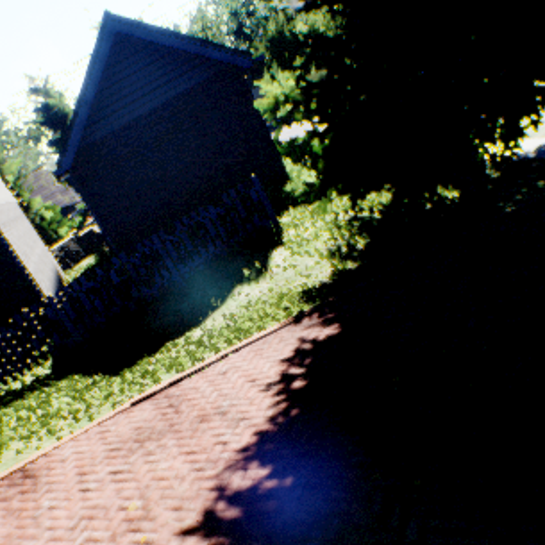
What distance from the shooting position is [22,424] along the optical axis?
394 inches

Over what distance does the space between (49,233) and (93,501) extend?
35.9 m

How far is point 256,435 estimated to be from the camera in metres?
6.58

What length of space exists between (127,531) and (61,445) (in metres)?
3.37

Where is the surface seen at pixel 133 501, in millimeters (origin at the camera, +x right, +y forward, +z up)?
(-1616, 6142, -2633)

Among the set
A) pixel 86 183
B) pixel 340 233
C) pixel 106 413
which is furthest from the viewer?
pixel 86 183

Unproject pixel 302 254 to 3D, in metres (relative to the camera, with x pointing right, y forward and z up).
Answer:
(0.61, 12.76, 0.30)

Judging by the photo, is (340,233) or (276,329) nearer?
(276,329)

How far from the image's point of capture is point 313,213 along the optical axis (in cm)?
1487

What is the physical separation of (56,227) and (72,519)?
3520 centimetres

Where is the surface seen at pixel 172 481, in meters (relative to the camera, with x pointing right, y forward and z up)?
(-1.17, 6.25, -2.43)

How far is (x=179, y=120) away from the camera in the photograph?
1584cm

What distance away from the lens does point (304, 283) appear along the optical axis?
11818 millimetres

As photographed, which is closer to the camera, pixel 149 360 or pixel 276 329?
pixel 276 329

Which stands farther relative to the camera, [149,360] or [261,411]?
[149,360]

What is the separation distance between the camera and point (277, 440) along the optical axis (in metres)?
6.29

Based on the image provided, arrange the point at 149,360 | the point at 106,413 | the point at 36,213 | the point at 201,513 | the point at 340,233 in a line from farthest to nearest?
the point at 36,213 > the point at 340,233 > the point at 149,360 > the point at 106,413 > the point at 201,513

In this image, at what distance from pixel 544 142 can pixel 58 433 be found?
42.1 ft

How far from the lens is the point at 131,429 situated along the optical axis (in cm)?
803

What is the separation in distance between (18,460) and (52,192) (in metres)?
55.9

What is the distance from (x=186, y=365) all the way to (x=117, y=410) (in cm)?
151

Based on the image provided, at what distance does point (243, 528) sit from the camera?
5011 mm

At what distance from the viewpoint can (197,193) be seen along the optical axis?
16.2 m
